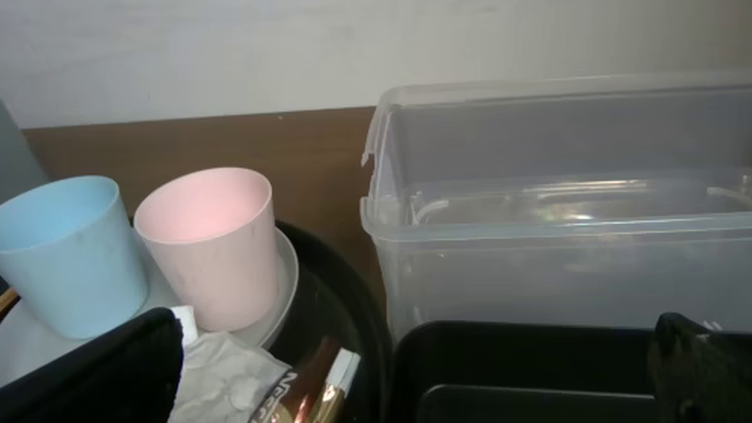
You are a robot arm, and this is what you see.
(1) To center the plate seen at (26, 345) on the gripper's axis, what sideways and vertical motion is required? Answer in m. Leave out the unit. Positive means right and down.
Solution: -0.242, 0.162
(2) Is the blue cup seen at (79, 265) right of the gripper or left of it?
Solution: left
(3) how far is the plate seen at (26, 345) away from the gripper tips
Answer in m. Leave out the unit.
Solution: 0.330
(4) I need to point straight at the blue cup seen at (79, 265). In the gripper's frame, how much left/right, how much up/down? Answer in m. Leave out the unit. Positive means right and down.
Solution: -0.188, 0.098
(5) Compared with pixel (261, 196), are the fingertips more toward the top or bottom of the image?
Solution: bottom
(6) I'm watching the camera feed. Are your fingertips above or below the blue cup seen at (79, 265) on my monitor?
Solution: below
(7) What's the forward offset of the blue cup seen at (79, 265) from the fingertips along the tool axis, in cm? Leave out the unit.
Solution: 15.0
